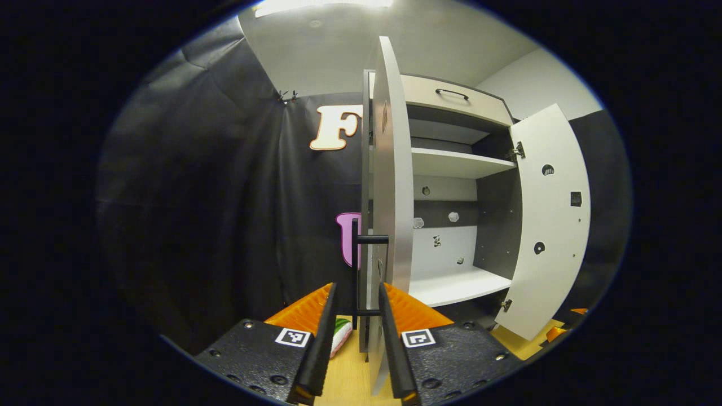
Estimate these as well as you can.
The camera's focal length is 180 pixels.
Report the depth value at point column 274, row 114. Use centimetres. I'd say 69.8 cm.
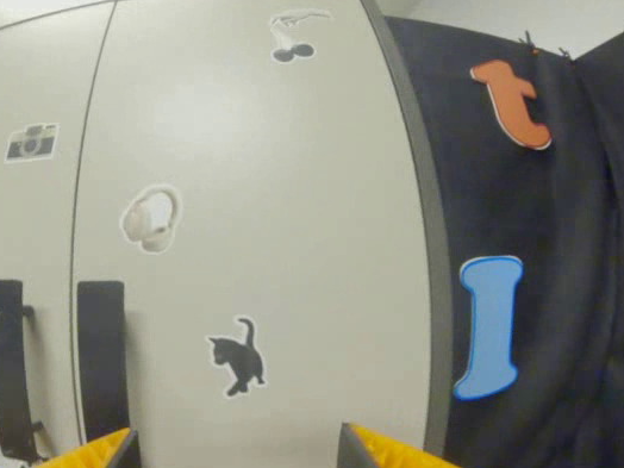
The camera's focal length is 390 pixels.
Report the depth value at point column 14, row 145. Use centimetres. I'd say 24.3 cm.
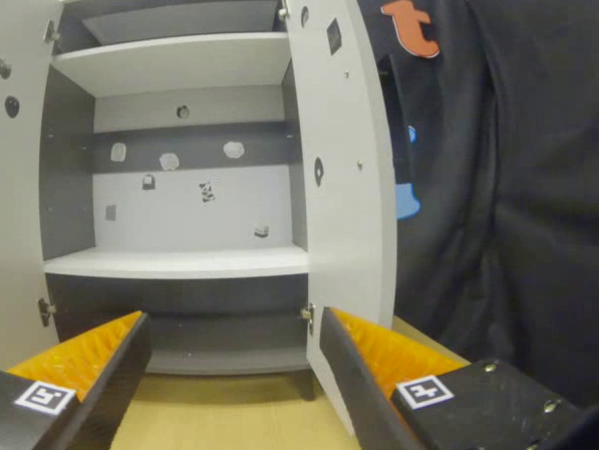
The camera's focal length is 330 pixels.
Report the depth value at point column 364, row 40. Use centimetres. I'd say 24.5 cm.
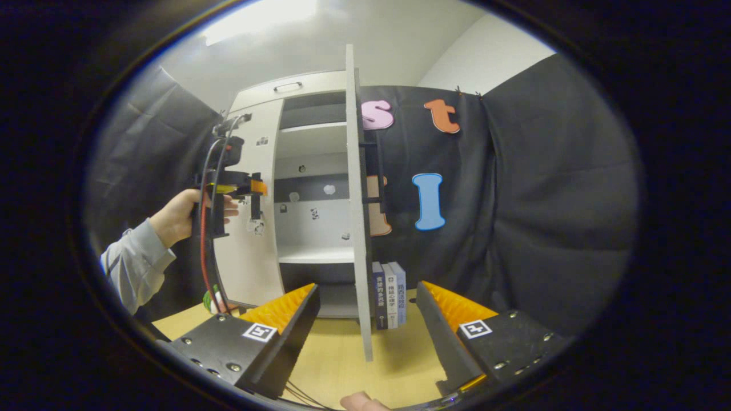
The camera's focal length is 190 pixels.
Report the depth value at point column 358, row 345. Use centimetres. I'd say 41.4 cm.
